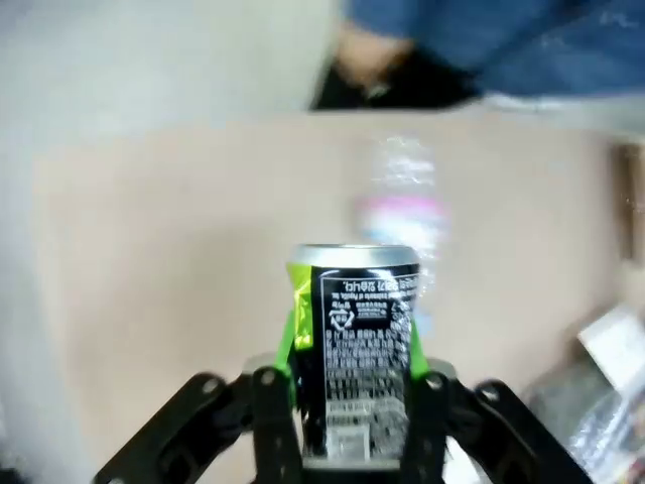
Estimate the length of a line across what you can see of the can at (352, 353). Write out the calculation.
Real size ≈ 3.9 cm
Edges: (295, 353), (410, 353)
Size in pixels = 410 - 295 = 115 px
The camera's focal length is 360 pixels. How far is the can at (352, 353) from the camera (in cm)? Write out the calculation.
Depth = focal length × real size / size in pixels = 360 × 3.9 / 115 = 12.2 cm
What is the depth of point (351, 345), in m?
0.121
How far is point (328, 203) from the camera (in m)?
0.302
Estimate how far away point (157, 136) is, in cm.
27.1
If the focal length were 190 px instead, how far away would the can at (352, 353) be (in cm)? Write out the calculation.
Depth = focal length × real size / size in pixels = 190 × 3.9 / 115 = 6.4 cm
